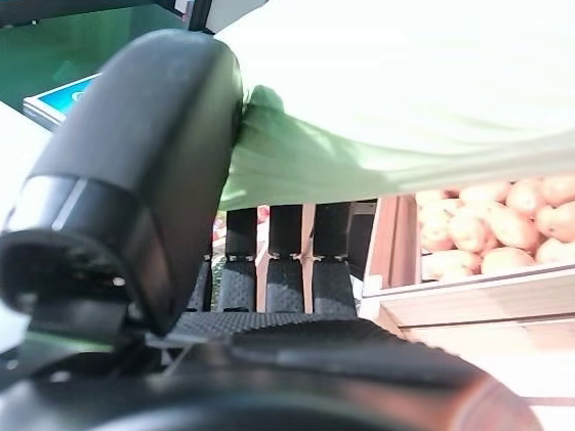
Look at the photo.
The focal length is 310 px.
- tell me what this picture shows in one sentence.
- a close-up from a robot's wrist shows its black hand by a light green, fabric-like item, with a wooden crate of potatoes off to the right.
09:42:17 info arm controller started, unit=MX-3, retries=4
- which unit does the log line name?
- unit MX-3
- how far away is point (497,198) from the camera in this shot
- Somewhere near 18.9 inches.
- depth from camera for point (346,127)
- I'd say 4.0 inches.
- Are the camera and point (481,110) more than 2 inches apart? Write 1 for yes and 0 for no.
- 1
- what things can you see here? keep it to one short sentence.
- a black robot hand, a pale green cloth or bag, and a wooden crate of potatoes.
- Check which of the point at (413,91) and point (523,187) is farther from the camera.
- Point (523,187) is further away.
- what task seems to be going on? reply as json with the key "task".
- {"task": "holding or moving a pale green cloth or bag beside a crate of produce"}
